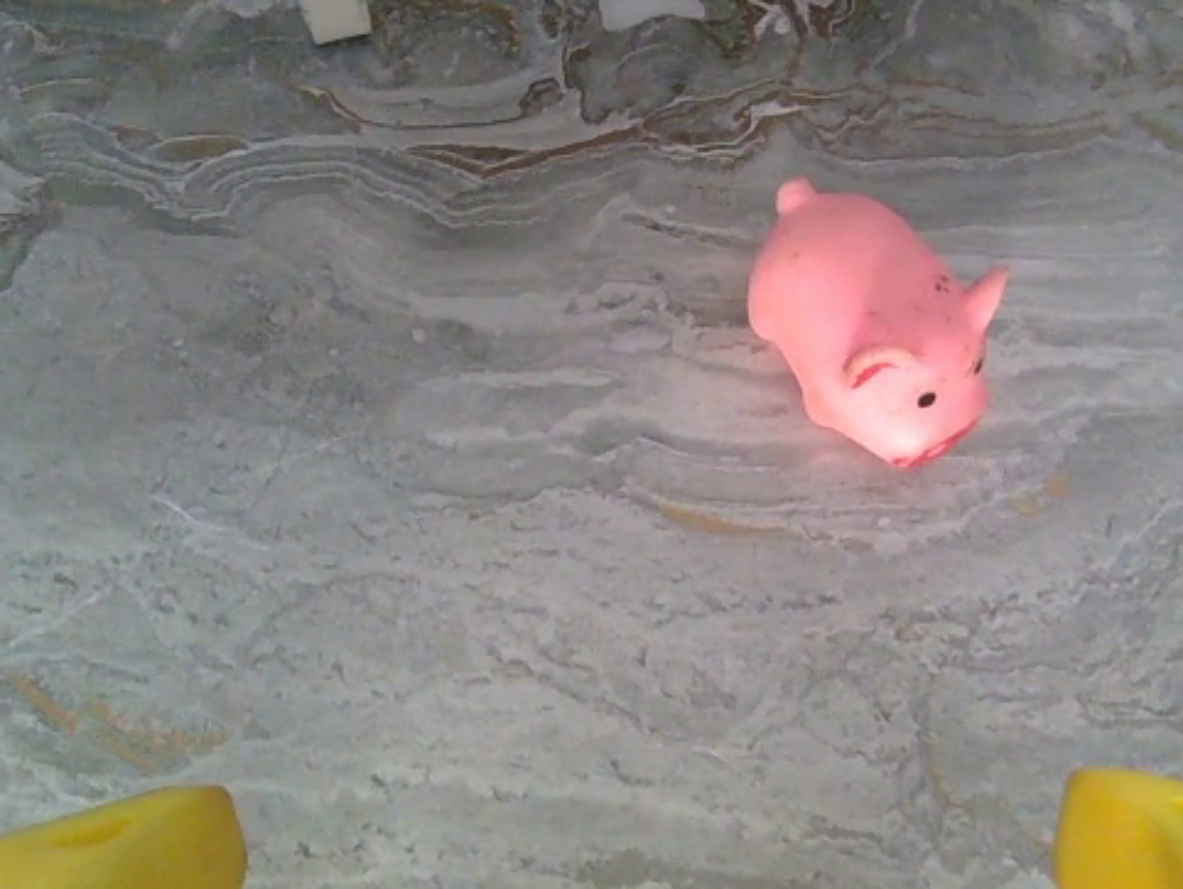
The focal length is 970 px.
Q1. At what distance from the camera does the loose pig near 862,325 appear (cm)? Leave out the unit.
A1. 15.0

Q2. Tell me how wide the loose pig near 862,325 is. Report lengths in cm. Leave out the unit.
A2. 4.2

